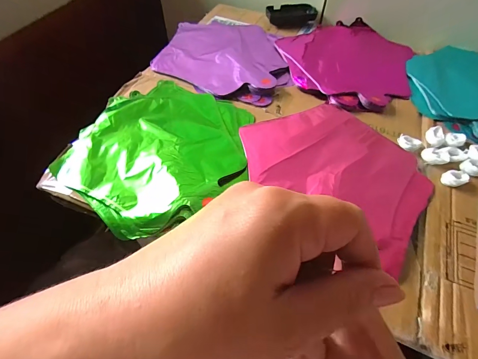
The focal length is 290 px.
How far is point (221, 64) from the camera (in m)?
0.533
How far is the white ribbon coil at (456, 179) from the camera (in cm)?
38.1
